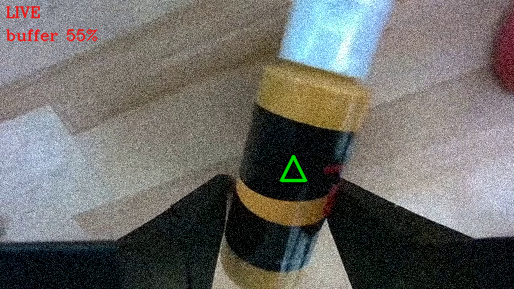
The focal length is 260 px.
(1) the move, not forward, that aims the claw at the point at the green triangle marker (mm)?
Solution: right: 0; up: 22
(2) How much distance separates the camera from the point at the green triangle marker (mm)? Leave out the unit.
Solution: 76
